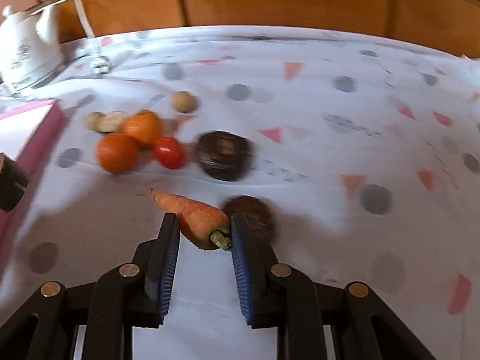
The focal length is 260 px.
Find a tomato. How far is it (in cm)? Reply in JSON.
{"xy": [168, 150], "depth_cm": 22.7}
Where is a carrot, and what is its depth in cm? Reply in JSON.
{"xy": [201, 221], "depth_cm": 11.6}
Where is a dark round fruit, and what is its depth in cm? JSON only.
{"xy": [260, 219], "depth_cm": 16.6}
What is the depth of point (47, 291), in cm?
6.0
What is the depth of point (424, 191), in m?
0.171
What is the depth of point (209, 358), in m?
0.116
